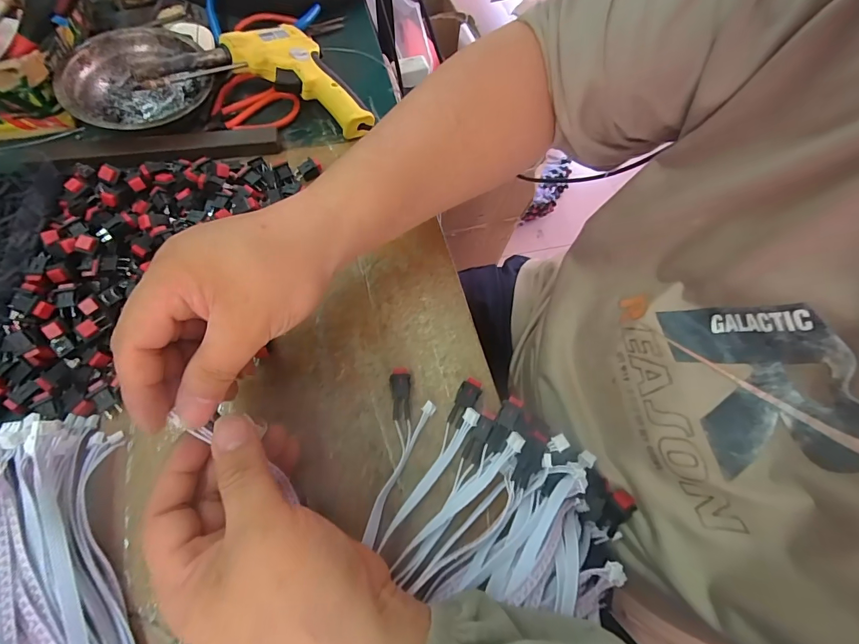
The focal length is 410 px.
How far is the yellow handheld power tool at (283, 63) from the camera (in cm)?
38.8
